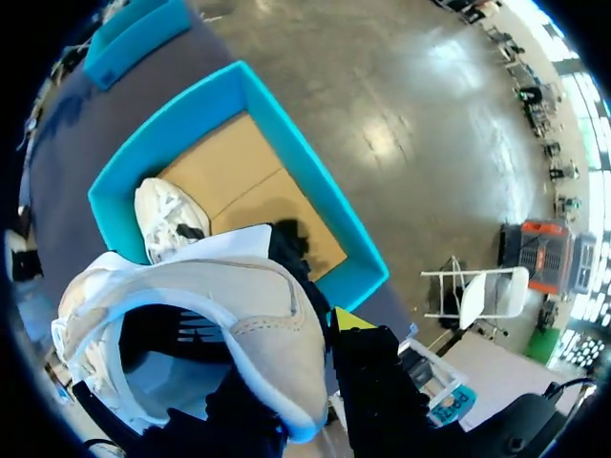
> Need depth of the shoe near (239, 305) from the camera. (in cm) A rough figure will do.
Close to 7 centimetres.
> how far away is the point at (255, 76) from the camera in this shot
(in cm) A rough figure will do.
I'd estimate 19 centimetres.
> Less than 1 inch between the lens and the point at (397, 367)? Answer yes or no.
No
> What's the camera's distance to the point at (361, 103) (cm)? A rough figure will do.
Estimated at 120 centimetres.
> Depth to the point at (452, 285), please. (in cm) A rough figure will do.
Estimated at 158 centimetres.
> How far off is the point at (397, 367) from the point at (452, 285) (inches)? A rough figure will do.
That's roughly 79 inches.
